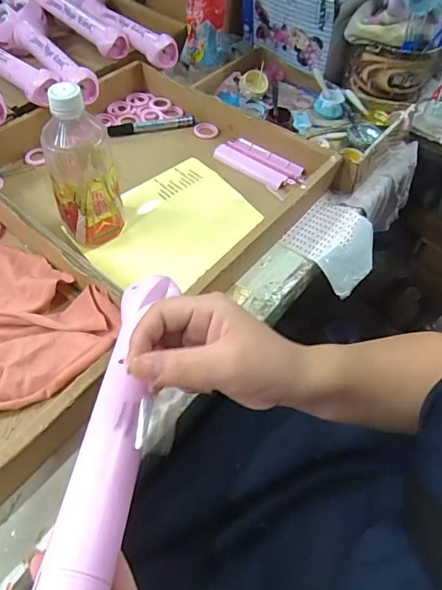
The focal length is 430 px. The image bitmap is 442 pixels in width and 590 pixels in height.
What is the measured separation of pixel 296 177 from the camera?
59.1cm

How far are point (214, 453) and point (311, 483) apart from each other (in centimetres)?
10.0

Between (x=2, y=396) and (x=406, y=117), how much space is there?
619mm

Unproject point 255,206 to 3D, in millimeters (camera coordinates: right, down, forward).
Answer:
(43, -115, 549)

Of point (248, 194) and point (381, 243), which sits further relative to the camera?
point (381, 243)

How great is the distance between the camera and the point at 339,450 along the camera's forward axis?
0.417 m

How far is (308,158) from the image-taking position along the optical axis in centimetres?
59.3

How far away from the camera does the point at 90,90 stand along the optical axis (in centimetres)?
56.4

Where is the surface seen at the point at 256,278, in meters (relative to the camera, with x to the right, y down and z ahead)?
(0.039, -0.021, 0.499)

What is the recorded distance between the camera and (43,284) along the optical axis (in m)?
0.434

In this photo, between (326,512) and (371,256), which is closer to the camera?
(326,512)

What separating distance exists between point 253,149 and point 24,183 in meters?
0.323

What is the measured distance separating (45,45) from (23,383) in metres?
0.517

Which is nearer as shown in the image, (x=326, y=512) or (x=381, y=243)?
(x=326, y=512)

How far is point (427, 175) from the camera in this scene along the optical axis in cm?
87.7

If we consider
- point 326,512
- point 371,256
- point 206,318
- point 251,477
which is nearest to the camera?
point 206,318

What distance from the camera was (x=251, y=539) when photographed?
17.76 inches

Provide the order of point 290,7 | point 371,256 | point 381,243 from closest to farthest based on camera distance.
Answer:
1. point 371,256
2. point 290,7
3. point 381,243

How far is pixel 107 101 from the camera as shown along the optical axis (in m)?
0.655

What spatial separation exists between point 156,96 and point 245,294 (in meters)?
0.397

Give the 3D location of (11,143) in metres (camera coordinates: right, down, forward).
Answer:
(-0.292, -0.210, 0.561)

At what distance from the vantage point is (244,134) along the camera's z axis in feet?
2.054

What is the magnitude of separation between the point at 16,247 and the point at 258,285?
0.952 feet
